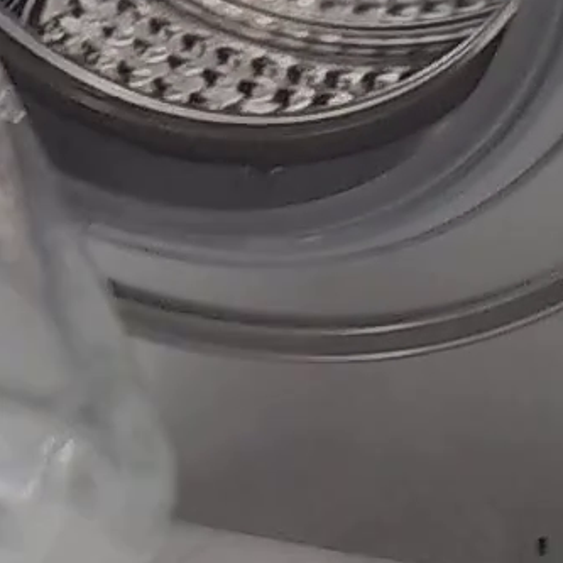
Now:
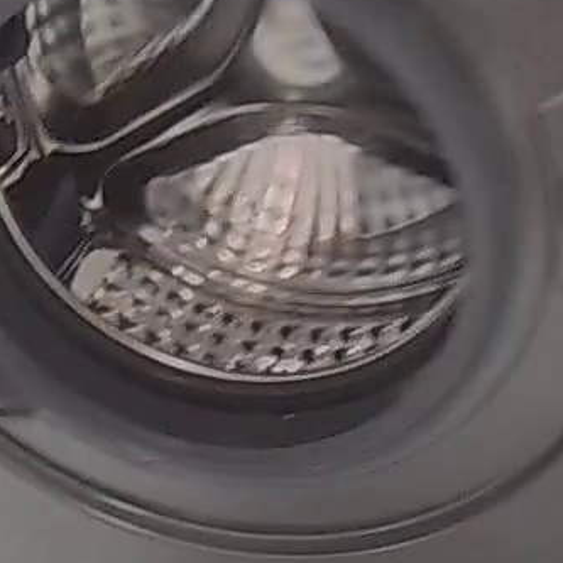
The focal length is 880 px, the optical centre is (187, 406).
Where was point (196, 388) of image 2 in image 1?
[150, 128]
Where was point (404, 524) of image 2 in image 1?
[423, 325]
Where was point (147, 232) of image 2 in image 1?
out of view
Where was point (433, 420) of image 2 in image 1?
[469, 182]
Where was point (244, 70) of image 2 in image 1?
out of view
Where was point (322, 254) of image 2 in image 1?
out of view
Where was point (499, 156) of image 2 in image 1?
out of view
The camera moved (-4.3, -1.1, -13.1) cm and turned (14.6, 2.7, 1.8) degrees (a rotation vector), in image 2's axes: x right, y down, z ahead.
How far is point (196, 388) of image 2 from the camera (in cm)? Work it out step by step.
In image 1: (150, 128)
Lens distortion: too large to triangulate
Depth by eye ≈ 57.8 cm
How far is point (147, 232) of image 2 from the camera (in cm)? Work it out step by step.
In image 1: out of view, so can't triangulate
Depth by eye ≈ 76.6 cm
